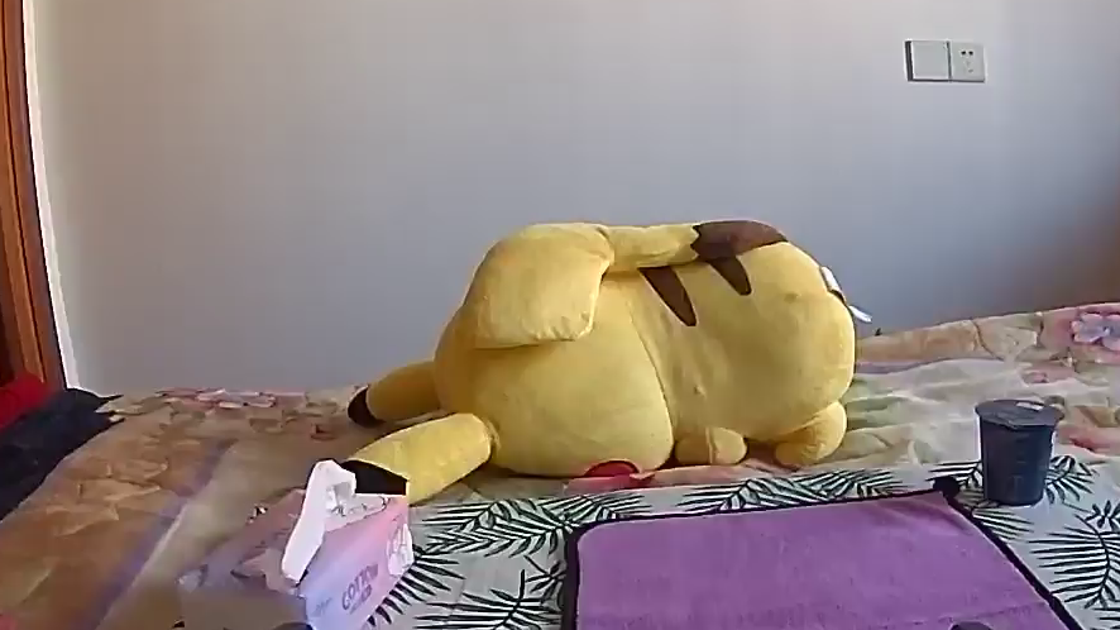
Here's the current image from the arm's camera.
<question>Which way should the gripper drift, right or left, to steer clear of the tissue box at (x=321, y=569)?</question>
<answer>right</answer>
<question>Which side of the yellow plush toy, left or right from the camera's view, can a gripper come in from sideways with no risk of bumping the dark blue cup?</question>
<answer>left</answer>
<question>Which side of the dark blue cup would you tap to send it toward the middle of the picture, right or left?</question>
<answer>right</answer>
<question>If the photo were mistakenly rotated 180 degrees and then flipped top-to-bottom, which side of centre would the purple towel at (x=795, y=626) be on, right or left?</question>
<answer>left</answer>
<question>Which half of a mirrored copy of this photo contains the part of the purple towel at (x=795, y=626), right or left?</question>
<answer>left</answer>
